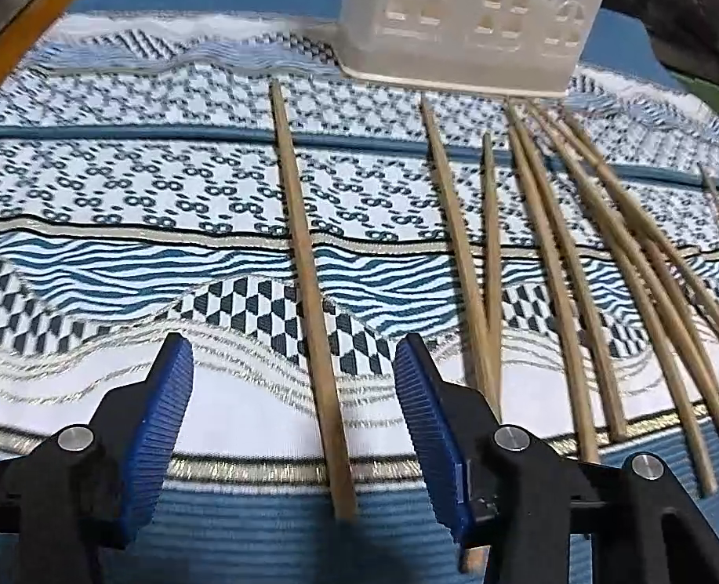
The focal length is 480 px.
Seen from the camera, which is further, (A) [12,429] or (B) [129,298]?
(B) [129,298]

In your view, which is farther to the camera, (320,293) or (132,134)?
(132,134)

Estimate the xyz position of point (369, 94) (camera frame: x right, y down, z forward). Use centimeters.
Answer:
(0.8, -12.3, 28.6)

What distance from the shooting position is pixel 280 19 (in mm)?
333

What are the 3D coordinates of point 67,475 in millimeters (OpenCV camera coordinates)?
(-46, 32, 64)

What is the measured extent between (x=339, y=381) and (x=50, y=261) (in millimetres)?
128

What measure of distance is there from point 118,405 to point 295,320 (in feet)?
0.336

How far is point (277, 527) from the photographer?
138mm

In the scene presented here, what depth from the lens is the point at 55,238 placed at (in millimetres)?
179

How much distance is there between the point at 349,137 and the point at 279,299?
11.0 cm

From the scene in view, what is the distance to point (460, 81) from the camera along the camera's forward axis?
0.309 meters

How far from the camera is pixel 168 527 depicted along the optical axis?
0.424 ft

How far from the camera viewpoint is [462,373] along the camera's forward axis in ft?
0.605

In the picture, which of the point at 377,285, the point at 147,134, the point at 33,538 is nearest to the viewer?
the point at 33,538

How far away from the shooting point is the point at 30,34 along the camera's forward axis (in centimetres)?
28.3

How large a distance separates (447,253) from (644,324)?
11.5cm

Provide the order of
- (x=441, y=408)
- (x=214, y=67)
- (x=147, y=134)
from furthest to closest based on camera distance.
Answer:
(x=214, y=67) → (x=147, y=134) → (x=441, y=408)

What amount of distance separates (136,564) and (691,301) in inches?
11.72

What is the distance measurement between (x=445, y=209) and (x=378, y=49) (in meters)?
0.129

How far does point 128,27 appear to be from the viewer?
0.964 ft

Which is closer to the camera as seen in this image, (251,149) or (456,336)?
(456,336)

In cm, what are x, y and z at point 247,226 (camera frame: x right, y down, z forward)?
(-4.9, -2.8, 20.5)

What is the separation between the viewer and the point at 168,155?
0.220 metres
